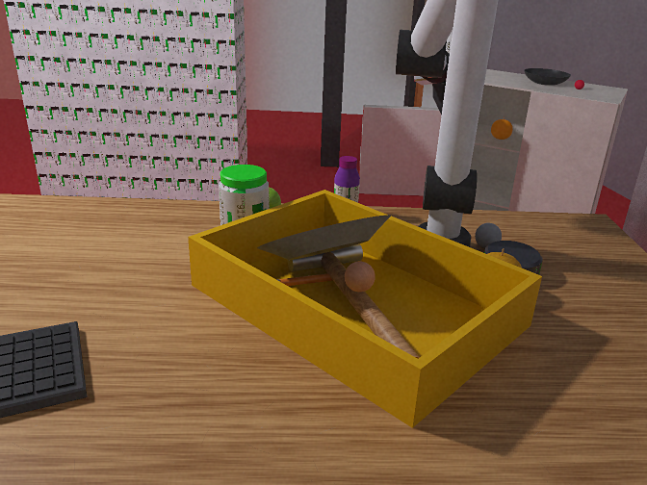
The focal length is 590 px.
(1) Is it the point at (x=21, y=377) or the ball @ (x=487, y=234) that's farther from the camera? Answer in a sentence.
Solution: Comparing how far the point at (x=21, y=377) and the ball @ (x=487, y=234) are from the camera, the farther is the ball @ (x=487, y=234).
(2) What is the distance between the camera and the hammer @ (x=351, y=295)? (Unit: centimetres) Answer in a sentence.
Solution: The camera's distance to the hammer @ (x=351, y=295) comes out to 77.0 cm.
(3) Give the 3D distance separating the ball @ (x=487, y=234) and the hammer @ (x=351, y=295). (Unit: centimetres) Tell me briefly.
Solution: Straight-line distance, the ball @ (x=487, y=234) to the hammer @ (x=351, y=295): 28.7 cm.
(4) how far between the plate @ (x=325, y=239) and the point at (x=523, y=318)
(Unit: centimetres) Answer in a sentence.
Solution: Measured in 3D, the distance from the plate @ (x=325, y=239) to the point at (x=523, y=318) is 26.6 cm.
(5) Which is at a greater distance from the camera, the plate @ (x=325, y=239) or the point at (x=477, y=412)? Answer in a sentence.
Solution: Between the point at (x=477, y=412) and the plate @ (x=325, y=239), the one that lies farther from the camera is the plate @ (x=325, y=239).
